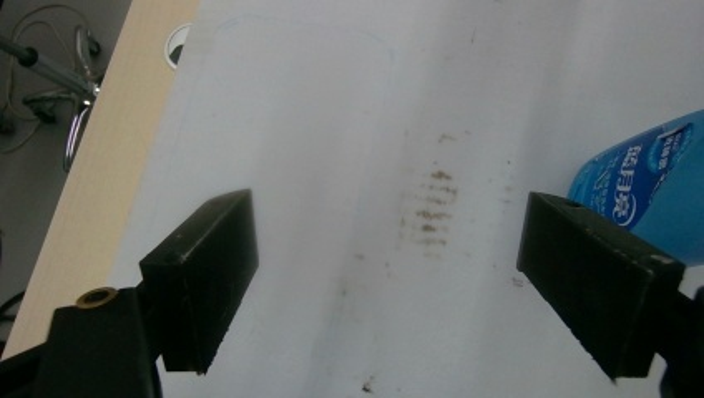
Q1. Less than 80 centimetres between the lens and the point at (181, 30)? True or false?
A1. true

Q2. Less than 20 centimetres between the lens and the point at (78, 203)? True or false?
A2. false

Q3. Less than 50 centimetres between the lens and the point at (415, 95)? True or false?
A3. true

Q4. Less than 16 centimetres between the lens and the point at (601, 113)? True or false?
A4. false

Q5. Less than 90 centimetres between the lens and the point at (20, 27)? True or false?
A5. false

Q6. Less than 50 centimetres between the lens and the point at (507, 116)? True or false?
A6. true

